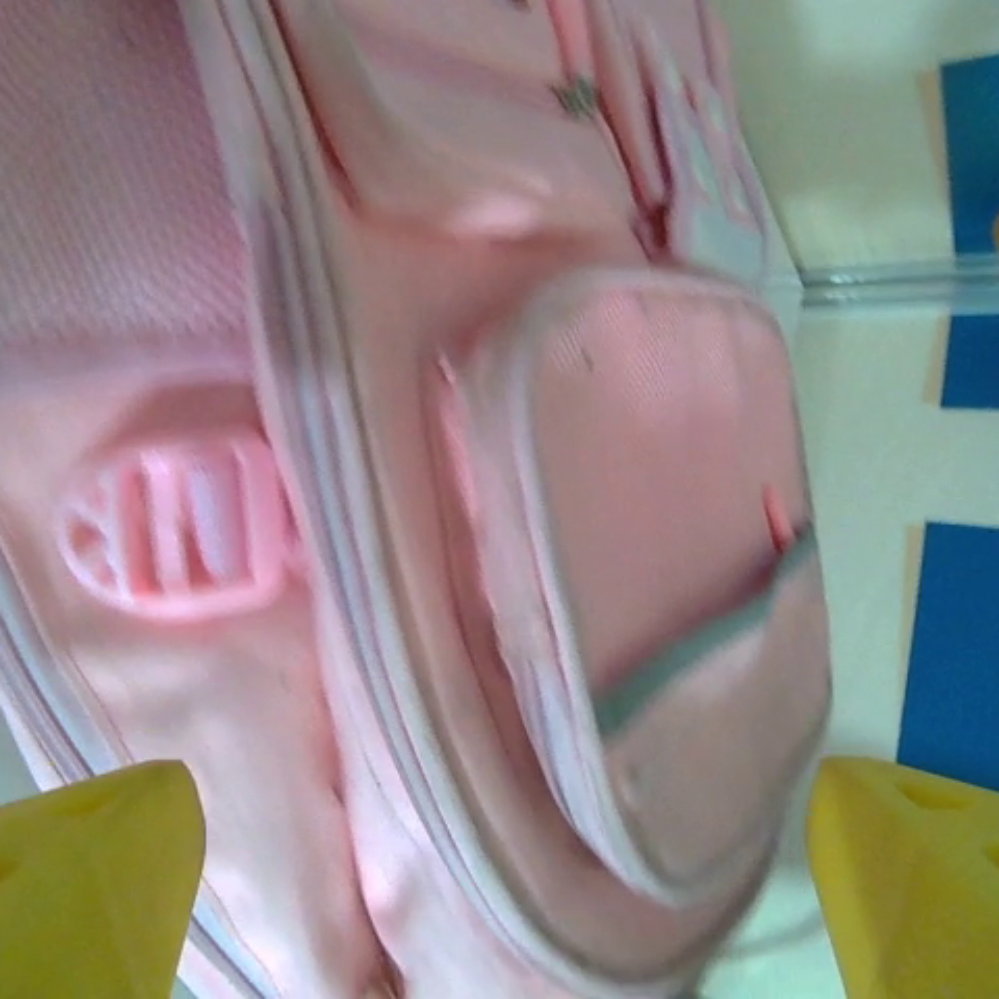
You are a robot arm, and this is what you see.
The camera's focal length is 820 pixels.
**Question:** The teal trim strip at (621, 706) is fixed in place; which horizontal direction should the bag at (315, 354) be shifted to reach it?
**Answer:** Right.

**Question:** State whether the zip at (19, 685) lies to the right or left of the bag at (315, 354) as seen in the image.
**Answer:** Left.

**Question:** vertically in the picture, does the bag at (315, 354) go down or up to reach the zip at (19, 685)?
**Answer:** Down.

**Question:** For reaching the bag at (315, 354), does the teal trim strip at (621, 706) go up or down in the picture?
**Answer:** Up.

